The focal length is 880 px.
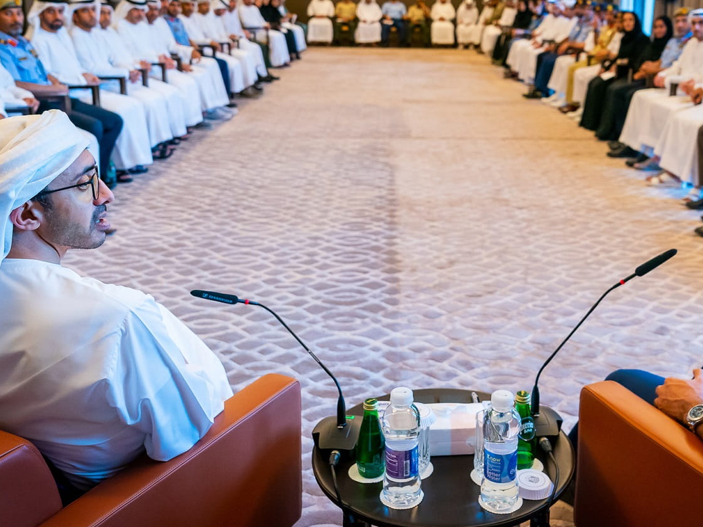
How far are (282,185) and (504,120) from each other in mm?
3717

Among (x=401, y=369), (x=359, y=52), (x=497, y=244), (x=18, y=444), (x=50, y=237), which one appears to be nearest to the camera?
(x=18, y=444)

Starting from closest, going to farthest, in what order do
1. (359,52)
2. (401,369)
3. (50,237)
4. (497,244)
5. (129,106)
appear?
(50,237) → (401,369) → (497,244) → (129,106) → (359,52)

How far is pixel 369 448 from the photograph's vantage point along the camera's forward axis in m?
1.63

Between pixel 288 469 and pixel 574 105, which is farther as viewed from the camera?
pixel 574 105

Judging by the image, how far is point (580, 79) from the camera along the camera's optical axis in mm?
9107

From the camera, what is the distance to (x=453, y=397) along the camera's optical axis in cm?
194

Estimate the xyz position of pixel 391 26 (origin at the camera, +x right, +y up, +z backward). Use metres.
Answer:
(0.91, 5.30, -19.69)

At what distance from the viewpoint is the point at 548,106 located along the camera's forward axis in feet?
33.3

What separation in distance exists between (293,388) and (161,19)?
301 inches

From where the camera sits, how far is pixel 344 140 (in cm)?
789

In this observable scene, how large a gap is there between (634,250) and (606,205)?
1.06m

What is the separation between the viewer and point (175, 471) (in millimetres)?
1550

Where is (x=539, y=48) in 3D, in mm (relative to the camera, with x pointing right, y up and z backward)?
(2585, 2960, -11928)

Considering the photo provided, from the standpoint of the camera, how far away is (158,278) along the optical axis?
415 centimetres

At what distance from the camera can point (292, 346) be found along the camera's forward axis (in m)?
3.36

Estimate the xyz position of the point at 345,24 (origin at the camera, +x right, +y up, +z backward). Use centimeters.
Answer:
(-13, 529, -1958)

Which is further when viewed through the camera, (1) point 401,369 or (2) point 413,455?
(1) point 401,369

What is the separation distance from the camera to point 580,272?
4.15 meters

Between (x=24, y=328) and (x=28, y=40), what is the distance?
5.41m

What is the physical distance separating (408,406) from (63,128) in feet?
2.58

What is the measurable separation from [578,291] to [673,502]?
93.8 inches

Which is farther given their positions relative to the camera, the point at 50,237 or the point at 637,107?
the point at 637,107
